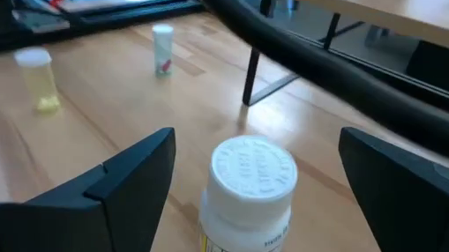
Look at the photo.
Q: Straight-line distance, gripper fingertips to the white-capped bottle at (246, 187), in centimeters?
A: 2.8
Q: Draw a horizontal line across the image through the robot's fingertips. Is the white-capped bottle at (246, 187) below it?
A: yes
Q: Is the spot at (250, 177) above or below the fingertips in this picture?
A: below
